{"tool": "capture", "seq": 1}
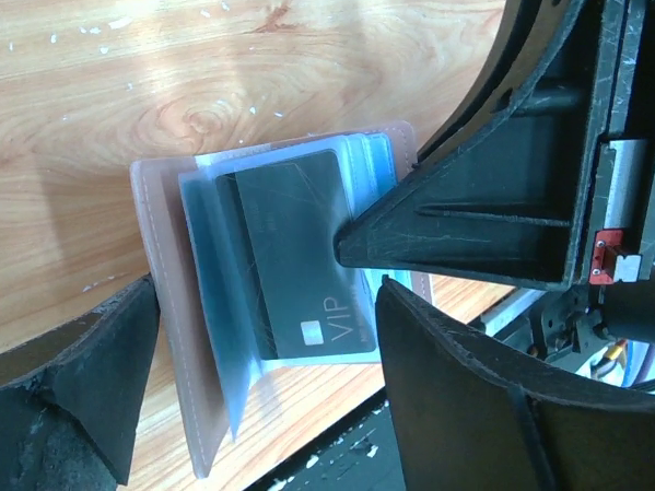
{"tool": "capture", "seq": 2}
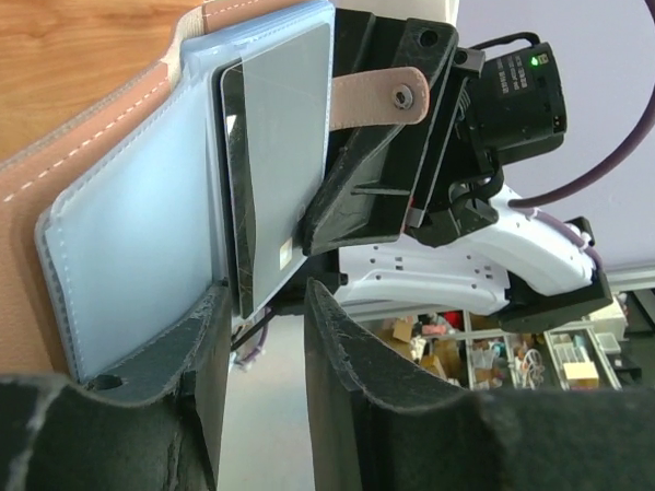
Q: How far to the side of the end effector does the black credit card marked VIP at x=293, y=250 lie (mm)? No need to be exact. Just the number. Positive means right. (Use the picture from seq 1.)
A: 10
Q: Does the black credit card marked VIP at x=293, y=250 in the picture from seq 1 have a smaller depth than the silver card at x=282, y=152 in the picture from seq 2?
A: No
